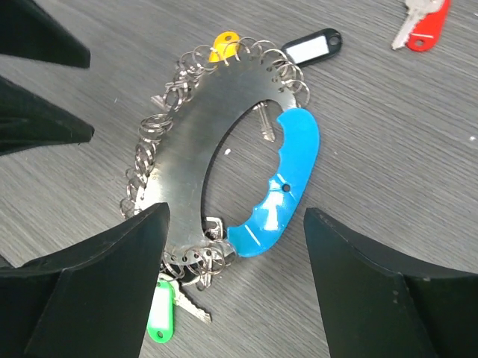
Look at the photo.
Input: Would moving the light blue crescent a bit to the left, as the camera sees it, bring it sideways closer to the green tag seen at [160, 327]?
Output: yes
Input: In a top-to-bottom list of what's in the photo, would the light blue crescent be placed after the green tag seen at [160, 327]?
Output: no
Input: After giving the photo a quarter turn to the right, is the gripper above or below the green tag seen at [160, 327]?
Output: below
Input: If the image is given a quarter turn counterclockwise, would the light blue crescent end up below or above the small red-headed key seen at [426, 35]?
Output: below
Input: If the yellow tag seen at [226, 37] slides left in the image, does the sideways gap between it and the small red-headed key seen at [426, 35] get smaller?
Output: no
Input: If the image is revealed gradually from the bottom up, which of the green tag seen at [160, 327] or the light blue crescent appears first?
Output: the green tag
